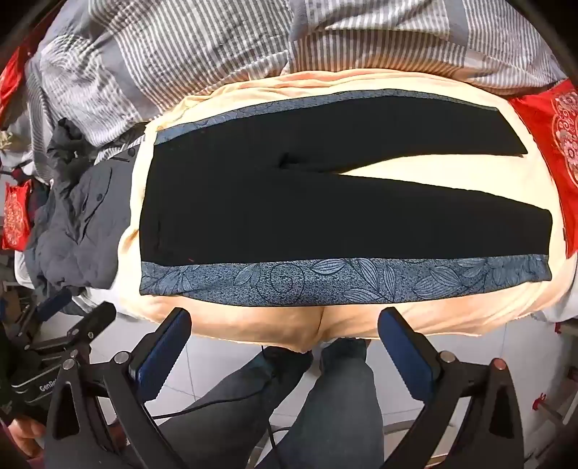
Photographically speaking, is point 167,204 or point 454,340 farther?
point 454,340

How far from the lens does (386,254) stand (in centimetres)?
28.0

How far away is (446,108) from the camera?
0.939ft

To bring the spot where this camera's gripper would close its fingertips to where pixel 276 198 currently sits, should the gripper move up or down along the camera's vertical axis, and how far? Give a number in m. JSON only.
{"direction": "up", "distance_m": 0.103}

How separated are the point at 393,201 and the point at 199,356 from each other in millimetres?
980

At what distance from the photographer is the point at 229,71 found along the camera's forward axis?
35.3 centimetres

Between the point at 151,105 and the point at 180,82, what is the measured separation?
107 mm

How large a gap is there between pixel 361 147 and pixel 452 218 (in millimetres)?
178

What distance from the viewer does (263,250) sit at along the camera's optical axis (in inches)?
12.52

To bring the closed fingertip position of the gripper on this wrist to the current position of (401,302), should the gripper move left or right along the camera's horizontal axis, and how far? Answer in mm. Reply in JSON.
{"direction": "right", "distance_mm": 161}

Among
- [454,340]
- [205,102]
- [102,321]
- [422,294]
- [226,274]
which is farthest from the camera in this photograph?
[454,340]

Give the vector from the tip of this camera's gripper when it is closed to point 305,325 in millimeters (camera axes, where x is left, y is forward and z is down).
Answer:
(-34, 210, 93)

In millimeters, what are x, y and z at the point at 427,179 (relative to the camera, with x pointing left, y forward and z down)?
(-220, 280, -100)

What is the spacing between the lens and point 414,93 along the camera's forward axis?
0.31 meters

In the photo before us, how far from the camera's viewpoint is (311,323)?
13.20 inches

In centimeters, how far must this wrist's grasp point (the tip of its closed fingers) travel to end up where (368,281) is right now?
19.2

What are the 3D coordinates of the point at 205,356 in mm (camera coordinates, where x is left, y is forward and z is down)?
(350, 867, 501)

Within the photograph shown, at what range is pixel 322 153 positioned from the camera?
31.9cm

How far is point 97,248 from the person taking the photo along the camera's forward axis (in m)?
0.42

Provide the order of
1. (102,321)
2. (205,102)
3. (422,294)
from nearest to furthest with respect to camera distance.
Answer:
1. (102,321)
2. (422,294)
3. (205,102)

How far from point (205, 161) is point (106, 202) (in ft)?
1.09

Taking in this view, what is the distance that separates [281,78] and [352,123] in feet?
0.61

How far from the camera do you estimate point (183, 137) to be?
391 mm

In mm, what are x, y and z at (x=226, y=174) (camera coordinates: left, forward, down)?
(94, 346, -115)

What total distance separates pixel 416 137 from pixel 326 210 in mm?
208

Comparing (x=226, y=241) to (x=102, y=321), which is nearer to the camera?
(x=102, y=321)

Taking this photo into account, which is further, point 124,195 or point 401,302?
point 124,195
